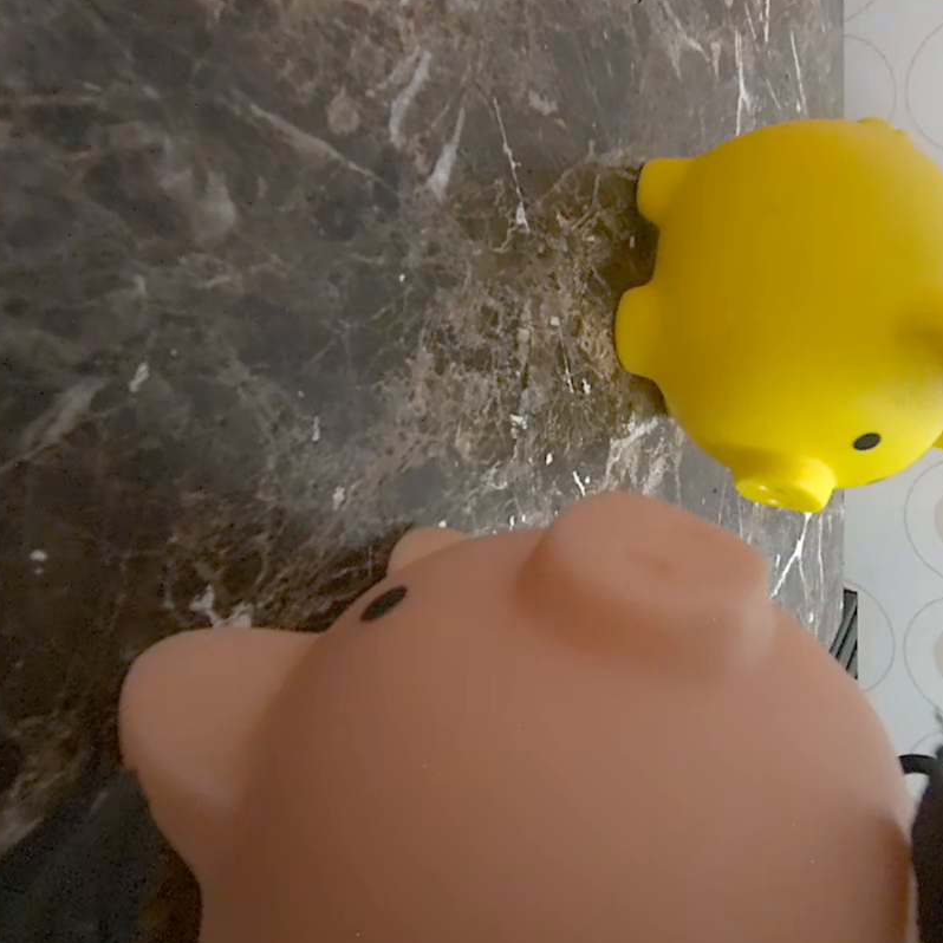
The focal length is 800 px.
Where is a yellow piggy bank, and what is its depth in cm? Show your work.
Pixel: (823, 350)
Opposite edges: (751, 133), (856, 484)
Span in the image = sqrt((856 - 751)^2 + (484 - 133)^2) = 366 px
Real span ≈ 10.6 cm
Depth = focal length * real span / span in the image = 800 * 10.6 / 366 = 23.2 cm
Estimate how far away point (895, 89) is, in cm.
66.6
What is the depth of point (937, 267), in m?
0.219
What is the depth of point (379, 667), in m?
0.096
